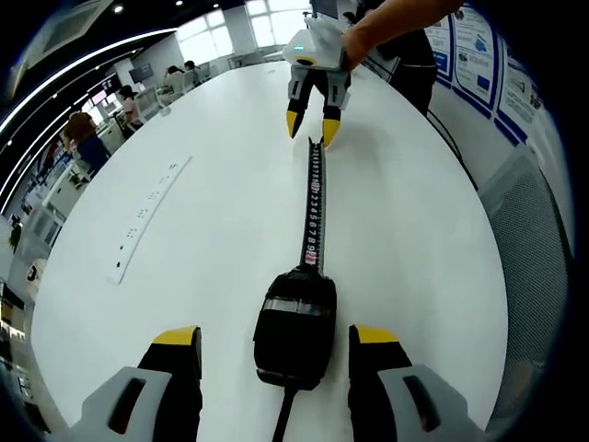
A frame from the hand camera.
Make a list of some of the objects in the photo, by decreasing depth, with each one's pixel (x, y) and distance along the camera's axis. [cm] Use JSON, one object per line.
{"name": "gray mesh chair", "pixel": [188, 84], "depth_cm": 240.3}
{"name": "white power strip", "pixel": [126, 248], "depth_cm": 25.0}
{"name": "black tape measure", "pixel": [294, 334], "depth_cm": 9.1}

